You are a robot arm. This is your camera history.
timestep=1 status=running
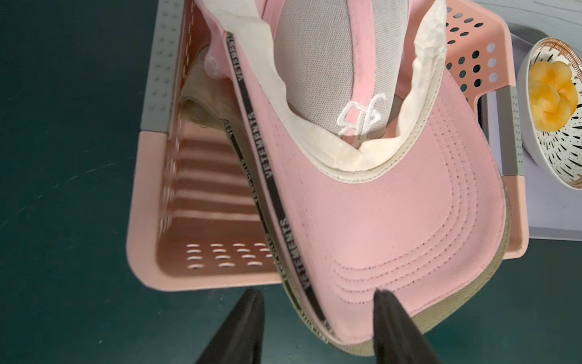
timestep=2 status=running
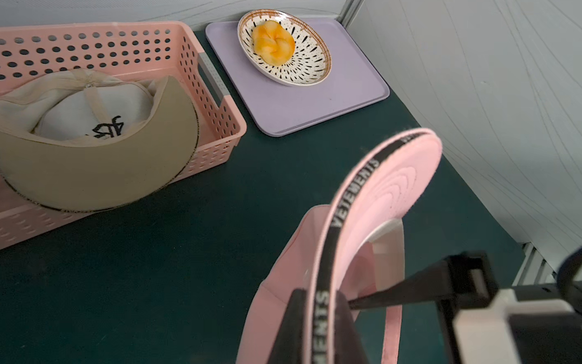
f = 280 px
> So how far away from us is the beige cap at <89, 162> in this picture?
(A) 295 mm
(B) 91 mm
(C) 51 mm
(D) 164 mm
A
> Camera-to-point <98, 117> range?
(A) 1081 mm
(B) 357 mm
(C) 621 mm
B
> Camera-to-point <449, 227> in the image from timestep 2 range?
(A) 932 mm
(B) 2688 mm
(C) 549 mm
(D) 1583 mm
C
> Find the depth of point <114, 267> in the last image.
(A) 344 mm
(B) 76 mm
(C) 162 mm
A
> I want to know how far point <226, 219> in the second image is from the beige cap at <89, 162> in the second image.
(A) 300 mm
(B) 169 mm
B
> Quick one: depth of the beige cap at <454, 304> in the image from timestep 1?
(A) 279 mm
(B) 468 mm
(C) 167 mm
C
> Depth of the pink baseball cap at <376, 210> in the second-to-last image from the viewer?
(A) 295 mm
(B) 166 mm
B
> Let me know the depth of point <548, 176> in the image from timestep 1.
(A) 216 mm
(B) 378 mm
B
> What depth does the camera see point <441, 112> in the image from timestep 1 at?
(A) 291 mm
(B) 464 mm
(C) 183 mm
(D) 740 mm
C
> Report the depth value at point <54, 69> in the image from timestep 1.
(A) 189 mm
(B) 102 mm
A
